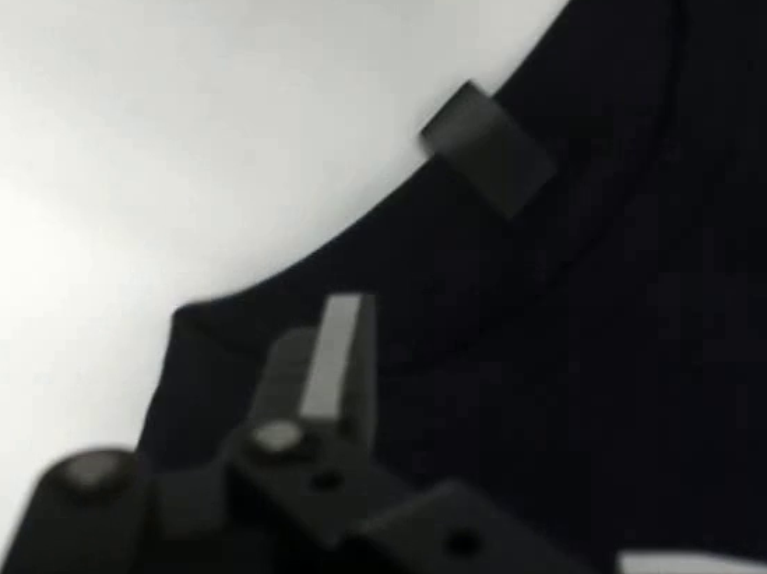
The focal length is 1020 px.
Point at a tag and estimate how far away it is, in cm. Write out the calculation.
Location: (491, 155)
Opposite edges: (440, 107), (535, 196)
Size in the image = √((535 − 440)² + (196 − 107)²) = 130 px
Actual size ≈ 4.0 cm
Depth = focal length × actual size / size in the image = 1020 × 4.0 / 130 = 31.4 cm
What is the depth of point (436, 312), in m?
0.312
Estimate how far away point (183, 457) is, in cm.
31.1
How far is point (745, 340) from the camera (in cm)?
33.7
